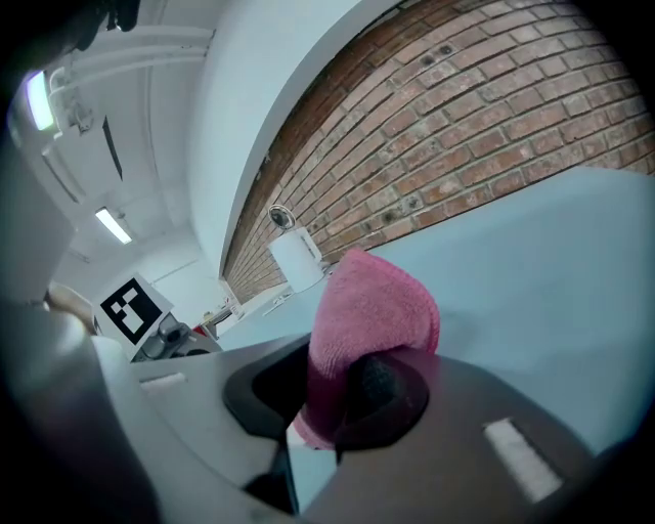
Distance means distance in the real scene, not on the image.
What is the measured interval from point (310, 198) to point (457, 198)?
0.56 metres

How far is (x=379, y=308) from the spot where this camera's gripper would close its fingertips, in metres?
0.05

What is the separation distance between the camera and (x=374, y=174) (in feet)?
1.51

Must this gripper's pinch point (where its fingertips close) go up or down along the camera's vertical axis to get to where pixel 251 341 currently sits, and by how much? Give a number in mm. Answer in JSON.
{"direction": "down", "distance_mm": 157}

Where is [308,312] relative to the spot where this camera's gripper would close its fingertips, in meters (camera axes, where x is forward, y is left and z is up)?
(0.233, 0.041, -0.069)

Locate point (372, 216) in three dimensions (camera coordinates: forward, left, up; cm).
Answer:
(53.2, -15.2, 15.3)

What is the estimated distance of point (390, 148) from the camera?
1.289ft

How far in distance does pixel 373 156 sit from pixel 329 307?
1.697ft

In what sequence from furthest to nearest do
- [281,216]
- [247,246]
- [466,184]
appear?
[247,246] > [281,216] > [466,184]

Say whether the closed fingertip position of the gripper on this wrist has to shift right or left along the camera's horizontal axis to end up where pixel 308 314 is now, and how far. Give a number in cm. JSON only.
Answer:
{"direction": "left", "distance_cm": 4.0}

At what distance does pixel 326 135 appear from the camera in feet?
1.60

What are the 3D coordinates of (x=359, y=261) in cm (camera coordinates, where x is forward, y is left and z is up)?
(10.1, -2.0, -0.2)

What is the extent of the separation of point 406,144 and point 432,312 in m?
0.48

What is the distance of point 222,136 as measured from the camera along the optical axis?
26.96 inches

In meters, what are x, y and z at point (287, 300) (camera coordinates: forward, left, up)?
(0.557, 0.159, -0.155)

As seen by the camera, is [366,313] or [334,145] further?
[334,145]

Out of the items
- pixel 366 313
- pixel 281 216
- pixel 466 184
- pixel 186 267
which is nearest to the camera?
pixel 366 313

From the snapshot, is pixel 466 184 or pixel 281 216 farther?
pixel 281 216

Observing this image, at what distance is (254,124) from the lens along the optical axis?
49.5 cm

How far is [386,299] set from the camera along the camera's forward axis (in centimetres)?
8.4

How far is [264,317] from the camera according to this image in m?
0.50

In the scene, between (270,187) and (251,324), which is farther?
(270,187)

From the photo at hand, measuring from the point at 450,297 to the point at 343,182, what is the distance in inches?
20.59

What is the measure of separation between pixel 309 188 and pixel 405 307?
0.68 meters

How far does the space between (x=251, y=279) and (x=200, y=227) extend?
143.3cm

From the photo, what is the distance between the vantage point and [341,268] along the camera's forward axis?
10.4 centimetres

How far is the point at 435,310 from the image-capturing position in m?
0.08
